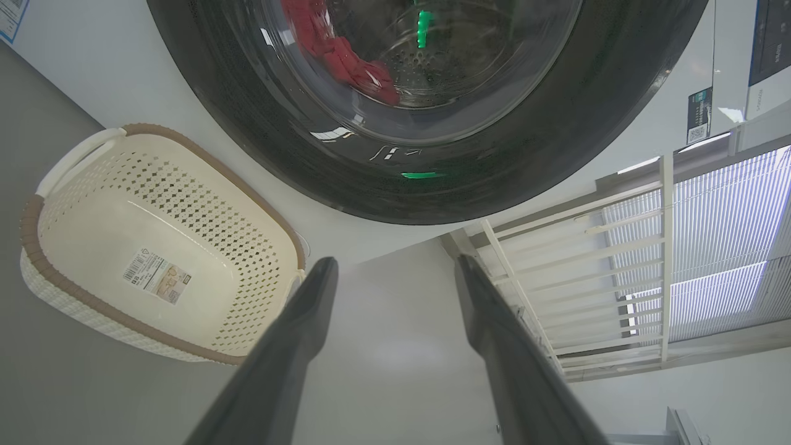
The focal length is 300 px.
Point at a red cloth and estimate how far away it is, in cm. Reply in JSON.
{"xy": [361, 73], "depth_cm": 39.2}
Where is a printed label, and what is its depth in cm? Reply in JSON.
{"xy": [155, 275], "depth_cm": 40.6}
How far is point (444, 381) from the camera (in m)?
1.028
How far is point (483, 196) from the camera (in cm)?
36.1
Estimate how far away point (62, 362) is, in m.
0.301
